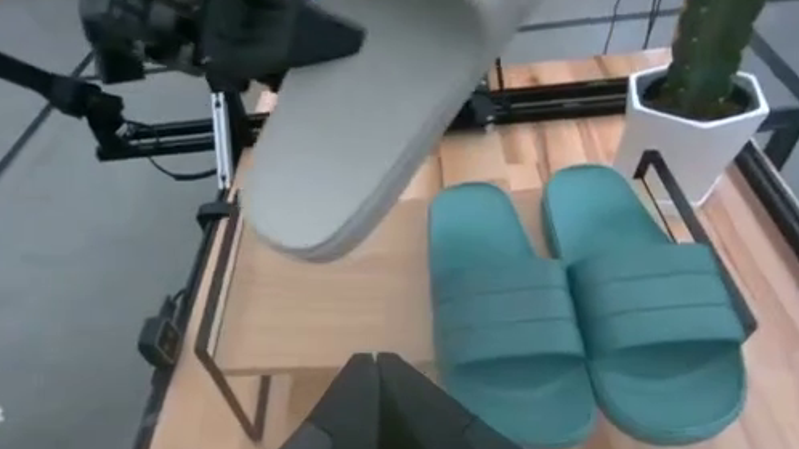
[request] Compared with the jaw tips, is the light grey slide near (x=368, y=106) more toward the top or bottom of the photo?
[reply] top
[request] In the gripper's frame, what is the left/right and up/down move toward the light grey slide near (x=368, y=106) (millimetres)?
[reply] right 8, up 47
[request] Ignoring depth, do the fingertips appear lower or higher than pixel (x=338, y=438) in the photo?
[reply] higher
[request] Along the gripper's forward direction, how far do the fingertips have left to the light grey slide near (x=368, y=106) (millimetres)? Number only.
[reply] 165
